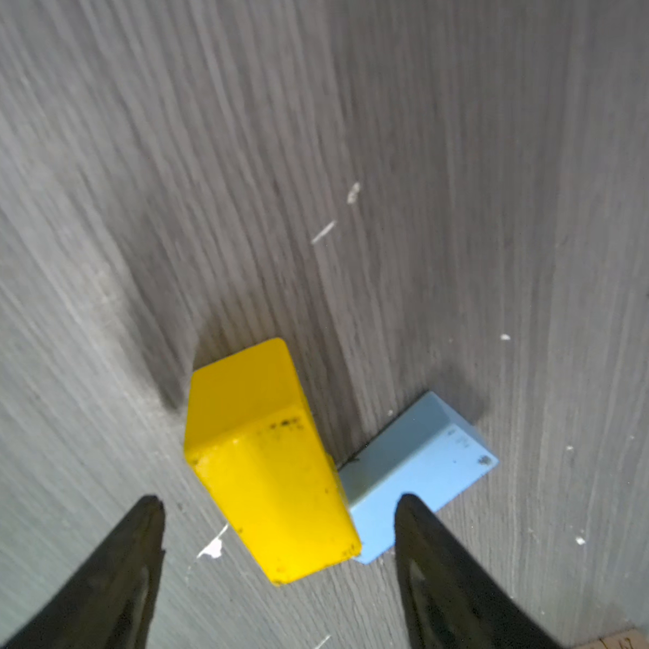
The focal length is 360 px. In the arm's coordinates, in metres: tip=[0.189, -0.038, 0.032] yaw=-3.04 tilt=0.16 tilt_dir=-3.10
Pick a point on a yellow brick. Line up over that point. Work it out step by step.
Yellow brick: at (259, 461)
Where the gripper would land: (269, 520)
Gap right in the picture: about -0.003 m
Gap up in the picture: about 0.021 m
Picture right, in the arm's axes = (cos(yaw), sin(yaw)) = (cos(-3.04), sin(-3.04)) = (-0.995, -0.101)
Picture up, in the arm's axes = (-sin(yaw), cos(yaw)) = (0.101, -0.995)
Move = gap right * picture right + gap up * picture up = -0.003 * (-0.995, -0.101) + 0.021 * (0.101, -0.995) = (0.005, -0.021) m
Goal = tip + move = (0.189, -0.038) + (0.005, -0.021) = (0.194, -0.059) m
Length of the move = sqrt(0.005^2 + (-0.021)^2) = 0.022 m
Lined up before moving (within 0.02 m)? 0.022 >= 0.02, so no
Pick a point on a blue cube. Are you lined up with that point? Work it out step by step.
Blue cube: at (429, 456)
Where the gripper would land: (269, 520)
Gap right in the picture: about 0.051 m
Gap up in the picture: about 0.000 m
Picture right, in the arm's axes = (cos(yaw), sin(yaw)) = (cos(-3.04), sin(-3.04)) = (-0.995, -0.101)
Picture up, in the arm's axes = (-sin(yaw), cos(yaw)) = (0.101, -0.995)
Move = gap right * picture right + gap up * picture up = 0.051 * (-0.995, -0.101) + 0.000 * (0.101, -0.995) = (-0.051, -0.005) m
Goal = tip + move = (0.189, -0.038) + (-0.051, -0.005) = (0.138, -0.043) m
Length of the move = sqrt((-0.051)^2 + (-0.005)^2) = 0.051 m
Lined up (within 0.02 m)? 0.051 >= 0.02, so no
